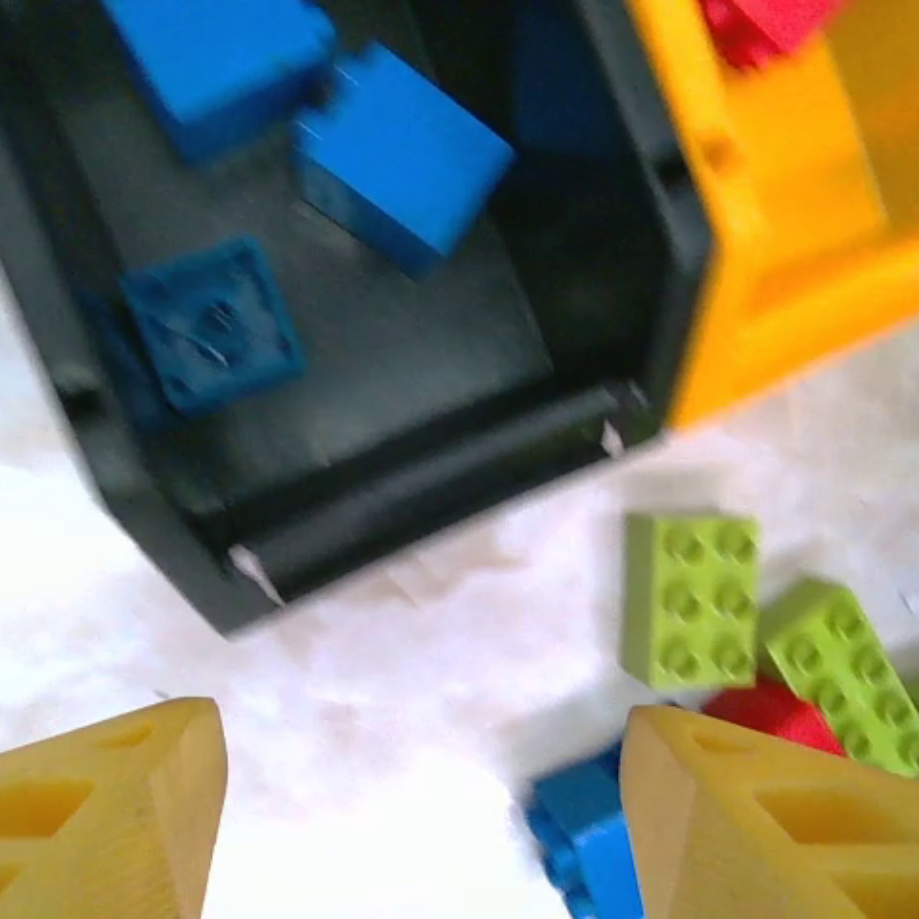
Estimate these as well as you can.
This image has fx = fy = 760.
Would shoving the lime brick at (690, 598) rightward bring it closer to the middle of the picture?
No.
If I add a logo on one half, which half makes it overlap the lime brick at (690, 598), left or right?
Right.
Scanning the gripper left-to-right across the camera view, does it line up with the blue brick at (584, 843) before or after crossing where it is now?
After.
